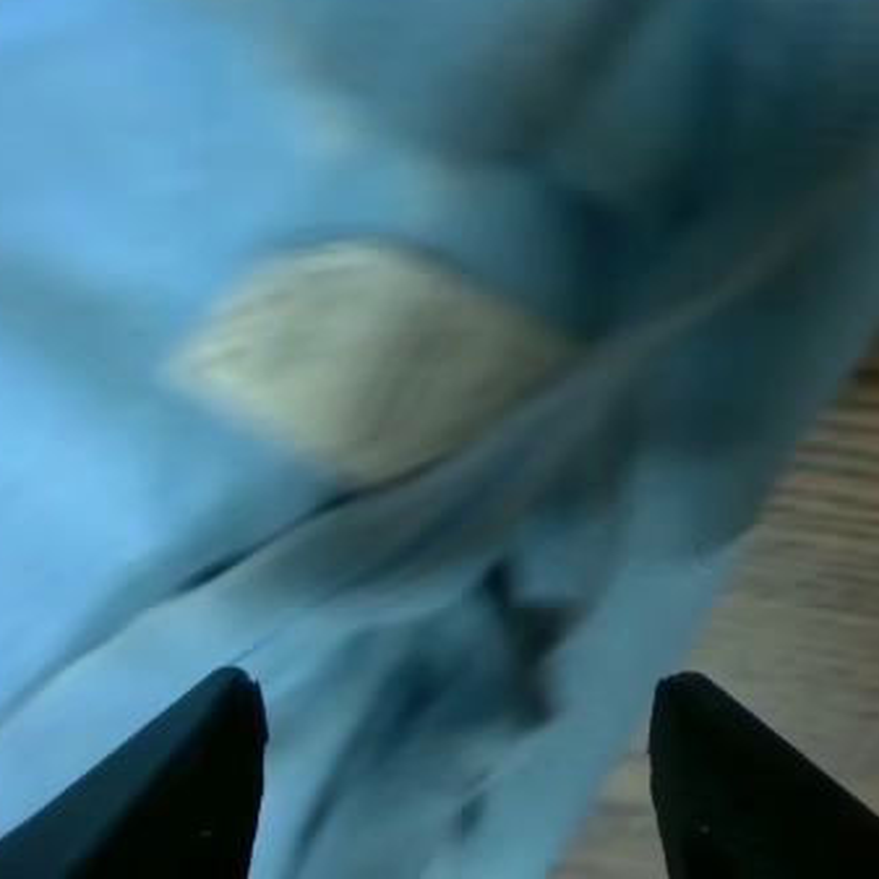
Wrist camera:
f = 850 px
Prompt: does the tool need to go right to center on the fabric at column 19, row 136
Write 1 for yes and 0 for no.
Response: 0

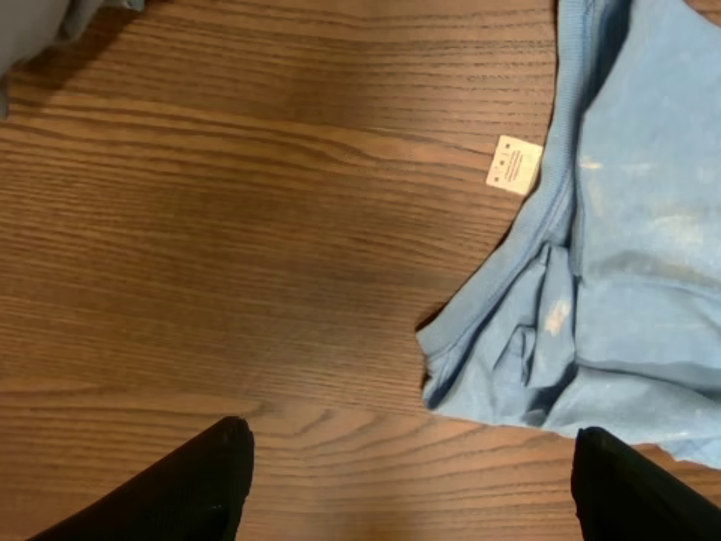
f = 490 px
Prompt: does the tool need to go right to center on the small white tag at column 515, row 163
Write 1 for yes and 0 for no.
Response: 1

